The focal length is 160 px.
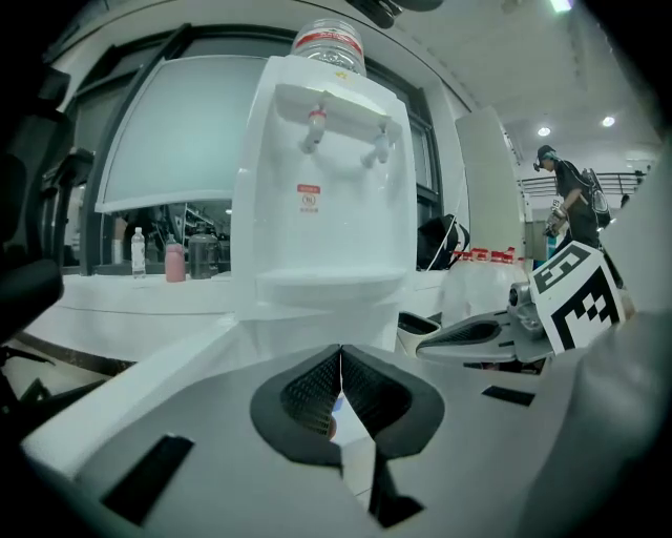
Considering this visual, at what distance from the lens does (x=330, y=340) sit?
26.8cm

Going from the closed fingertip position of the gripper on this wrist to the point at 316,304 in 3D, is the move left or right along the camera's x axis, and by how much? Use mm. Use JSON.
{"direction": "left", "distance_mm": 36}

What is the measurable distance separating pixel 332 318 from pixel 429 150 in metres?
1.833

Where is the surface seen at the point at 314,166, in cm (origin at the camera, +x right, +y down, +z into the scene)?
(-3.6, -15.5, 21.4)

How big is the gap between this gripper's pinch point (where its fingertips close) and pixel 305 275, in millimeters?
92

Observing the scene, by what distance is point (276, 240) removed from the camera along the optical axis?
8.02 inches

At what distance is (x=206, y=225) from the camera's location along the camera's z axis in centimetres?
52.4

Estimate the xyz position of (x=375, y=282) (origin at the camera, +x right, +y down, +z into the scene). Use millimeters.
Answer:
(48, 17, 200)

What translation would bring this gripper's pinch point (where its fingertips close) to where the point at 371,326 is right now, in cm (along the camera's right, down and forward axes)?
(5.7, 6.0, 18.9)

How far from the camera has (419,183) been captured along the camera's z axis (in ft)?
4.049

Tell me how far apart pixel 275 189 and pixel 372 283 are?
18.0cm

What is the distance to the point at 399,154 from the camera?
0.832 ft

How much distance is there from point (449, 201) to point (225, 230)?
174.6cm

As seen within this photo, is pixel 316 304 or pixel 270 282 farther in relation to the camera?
pixel 316 304

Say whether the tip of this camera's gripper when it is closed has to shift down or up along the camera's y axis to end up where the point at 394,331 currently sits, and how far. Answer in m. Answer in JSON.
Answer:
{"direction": "down", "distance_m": 0.084}

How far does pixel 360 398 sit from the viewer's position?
0.249ft

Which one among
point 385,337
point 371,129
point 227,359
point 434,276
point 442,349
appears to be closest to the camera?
point 442,349

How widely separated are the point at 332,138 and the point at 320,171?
7.1 centimetres

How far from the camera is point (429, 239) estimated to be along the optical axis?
1021 millimetres

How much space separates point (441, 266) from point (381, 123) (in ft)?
3.489

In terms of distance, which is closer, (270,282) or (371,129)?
(270,282)

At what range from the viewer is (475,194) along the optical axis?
979mm

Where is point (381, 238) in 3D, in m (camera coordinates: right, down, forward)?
(0.076, -0.054, 0.270)

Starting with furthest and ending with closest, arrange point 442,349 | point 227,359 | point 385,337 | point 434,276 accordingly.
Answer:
point 434,276 → point 385,337 → point 227,359 → point 442,349

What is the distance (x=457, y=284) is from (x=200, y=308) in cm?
121.8

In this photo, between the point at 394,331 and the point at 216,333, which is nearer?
the point at 216,333

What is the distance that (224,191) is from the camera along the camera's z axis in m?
0.666
